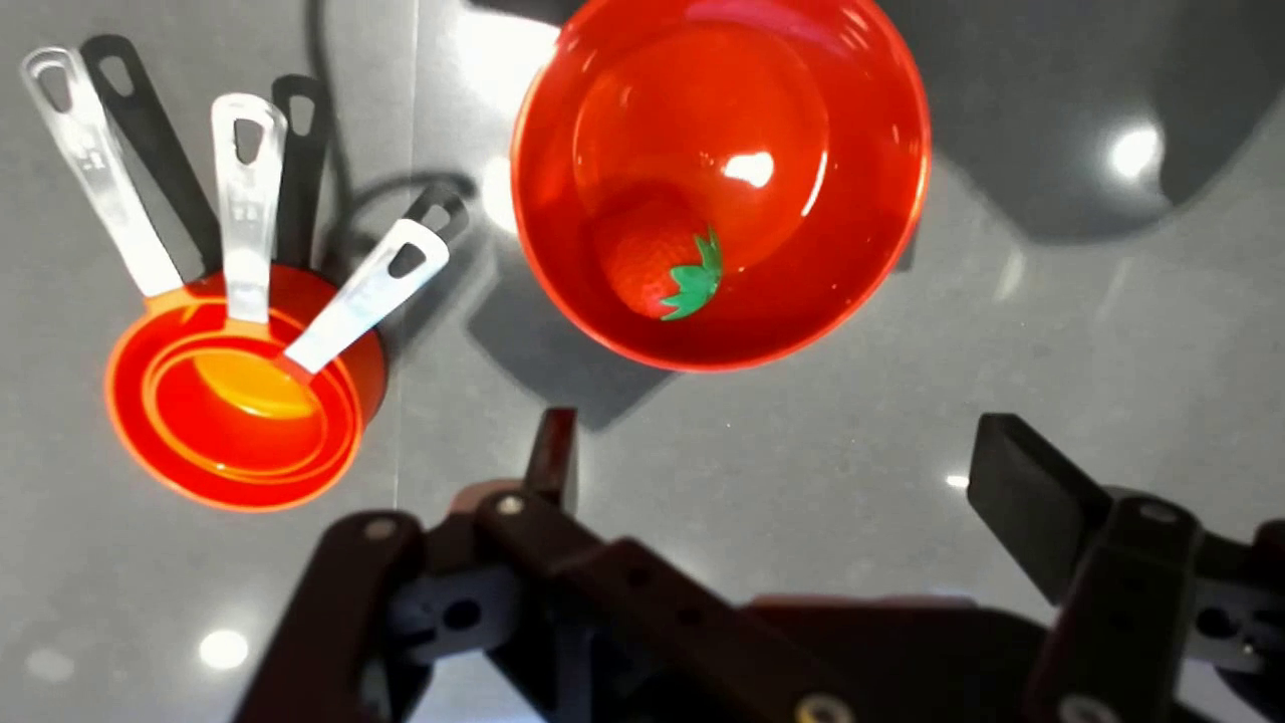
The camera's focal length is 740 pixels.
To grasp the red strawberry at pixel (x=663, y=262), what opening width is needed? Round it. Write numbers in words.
Four centimetres.
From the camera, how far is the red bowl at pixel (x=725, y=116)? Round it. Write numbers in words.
Twenty-eight centimetres.
